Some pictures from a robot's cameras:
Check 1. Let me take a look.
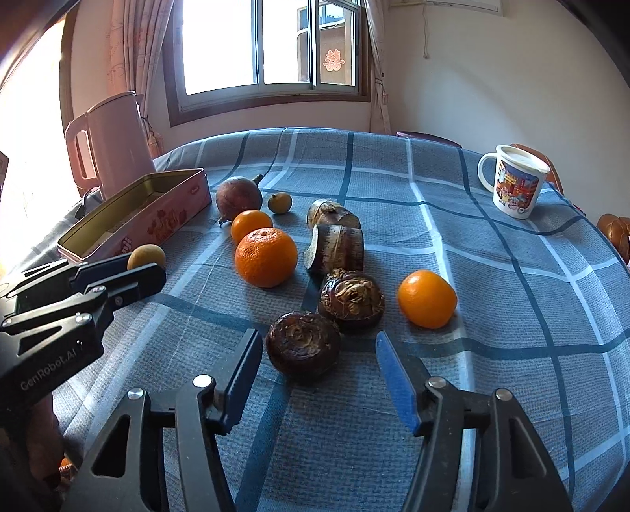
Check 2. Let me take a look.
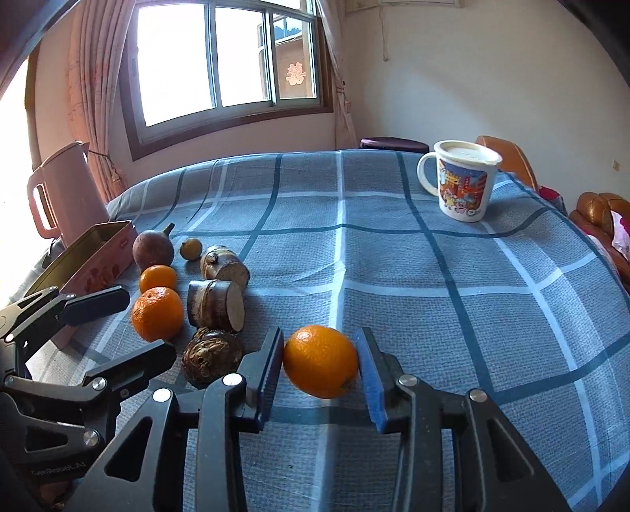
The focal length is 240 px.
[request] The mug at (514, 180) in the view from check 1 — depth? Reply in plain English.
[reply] The camera is 0.245 meters from the mug at (514, 180) in the view from check 1.
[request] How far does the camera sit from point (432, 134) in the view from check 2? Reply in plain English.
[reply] Somewhere near 1.828 meters.
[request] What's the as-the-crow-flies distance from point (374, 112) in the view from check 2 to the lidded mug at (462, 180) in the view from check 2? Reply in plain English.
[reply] Around 2.347 meters.
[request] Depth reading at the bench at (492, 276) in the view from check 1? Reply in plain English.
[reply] The depth is 0.184 meters.
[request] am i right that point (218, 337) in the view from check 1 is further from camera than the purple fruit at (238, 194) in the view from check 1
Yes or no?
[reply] no
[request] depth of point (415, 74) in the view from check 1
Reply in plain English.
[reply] 1.630 meters from the camera.
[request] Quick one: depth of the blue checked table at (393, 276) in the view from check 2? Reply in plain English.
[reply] The depth is 0.207 meters.
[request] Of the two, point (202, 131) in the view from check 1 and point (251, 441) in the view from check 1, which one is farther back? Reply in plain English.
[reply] That would be point (202, 131) in the view from check 1.
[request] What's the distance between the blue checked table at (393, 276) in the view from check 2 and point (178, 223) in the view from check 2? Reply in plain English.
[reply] Looks like 0.331 meters.
